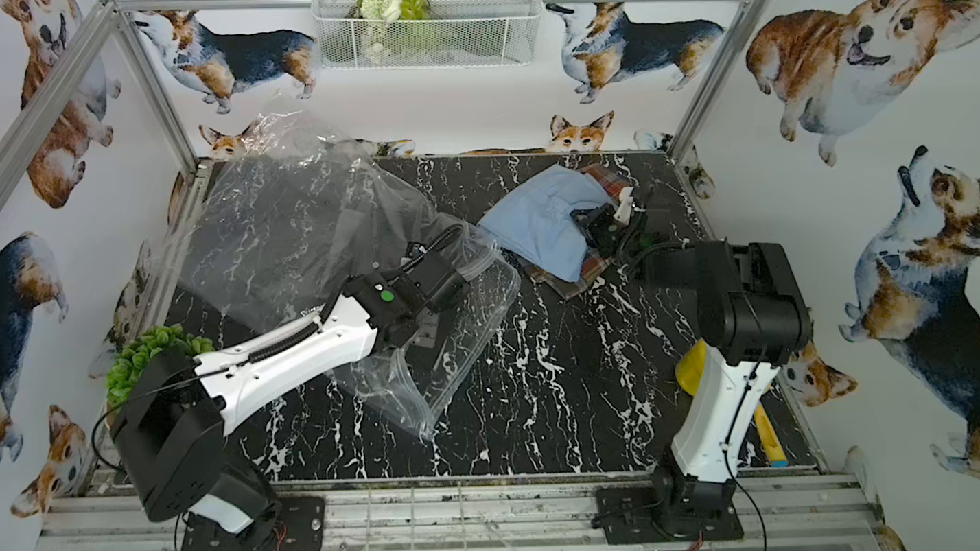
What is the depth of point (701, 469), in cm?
64.0
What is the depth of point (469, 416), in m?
0.86
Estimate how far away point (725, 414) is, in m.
0.61
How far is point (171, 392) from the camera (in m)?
0.48
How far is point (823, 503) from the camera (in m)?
0.78
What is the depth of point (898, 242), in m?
0.72
